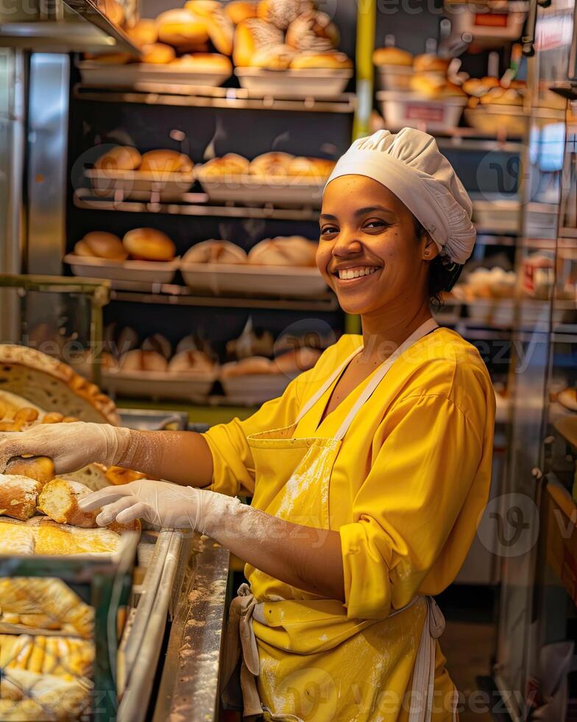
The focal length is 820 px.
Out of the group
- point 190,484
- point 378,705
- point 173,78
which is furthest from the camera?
point 173,78

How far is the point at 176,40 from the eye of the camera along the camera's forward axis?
11.7 feet

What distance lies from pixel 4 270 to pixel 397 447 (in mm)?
2574

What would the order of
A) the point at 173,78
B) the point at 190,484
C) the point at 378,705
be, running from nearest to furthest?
the point at 378,705
the point at 190,484
the point at 173,78

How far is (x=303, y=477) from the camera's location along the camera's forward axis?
4.64 ft

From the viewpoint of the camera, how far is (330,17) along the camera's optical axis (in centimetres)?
367

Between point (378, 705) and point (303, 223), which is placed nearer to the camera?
point (378, 705)

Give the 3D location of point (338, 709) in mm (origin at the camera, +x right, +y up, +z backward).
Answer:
(81, -561, -1326)

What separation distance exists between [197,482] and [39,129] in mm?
2290

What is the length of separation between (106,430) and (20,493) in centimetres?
29

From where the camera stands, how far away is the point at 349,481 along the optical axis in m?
1.33

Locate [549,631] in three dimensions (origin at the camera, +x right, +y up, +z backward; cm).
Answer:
(80, -83, -254)

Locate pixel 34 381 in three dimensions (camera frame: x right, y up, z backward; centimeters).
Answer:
(-57, -5, -184)

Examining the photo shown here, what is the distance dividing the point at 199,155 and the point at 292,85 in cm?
60

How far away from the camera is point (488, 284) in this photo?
148 inches

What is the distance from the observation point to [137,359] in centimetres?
367

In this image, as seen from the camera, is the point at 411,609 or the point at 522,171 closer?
the point at 411,609

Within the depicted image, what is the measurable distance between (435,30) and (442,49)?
0.30 feet

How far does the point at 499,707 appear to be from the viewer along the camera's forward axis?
2.86 m

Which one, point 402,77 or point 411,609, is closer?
point 411,609

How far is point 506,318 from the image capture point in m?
3.69

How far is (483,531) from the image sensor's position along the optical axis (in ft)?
11.6

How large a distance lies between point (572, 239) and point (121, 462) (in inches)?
61.6
